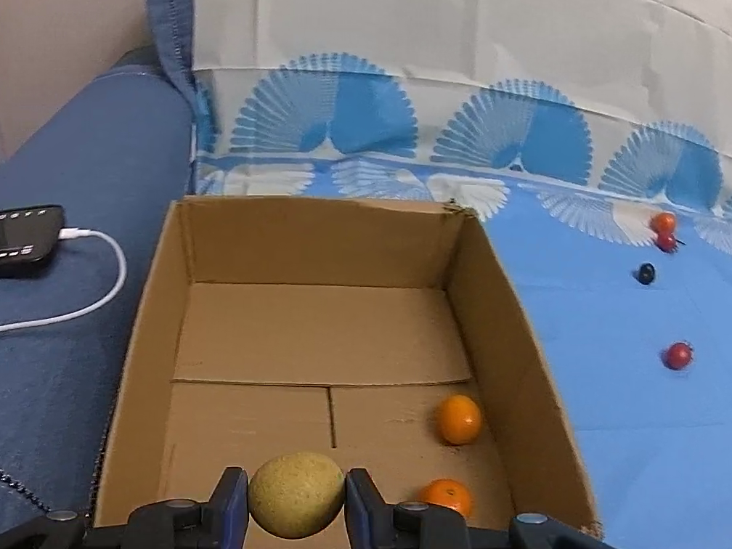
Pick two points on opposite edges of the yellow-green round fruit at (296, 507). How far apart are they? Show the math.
True span ≈ 2.3 cm
Edge pixels: (296, 452), (296, 539)
Apparent span = 539 - 452 = 87 px
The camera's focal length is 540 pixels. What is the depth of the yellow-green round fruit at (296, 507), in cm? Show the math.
Depth = focal length * true span / apparent span = 540 * 2.3 / 87 = 14.3 cm
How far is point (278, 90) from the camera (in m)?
0.70
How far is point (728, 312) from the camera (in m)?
0.59
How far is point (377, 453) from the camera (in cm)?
42.2
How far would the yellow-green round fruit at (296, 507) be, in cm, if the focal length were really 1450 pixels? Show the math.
Depth = focal length * true span / apparent span = 1450 * 2.3 / 87 = 38.3 cm
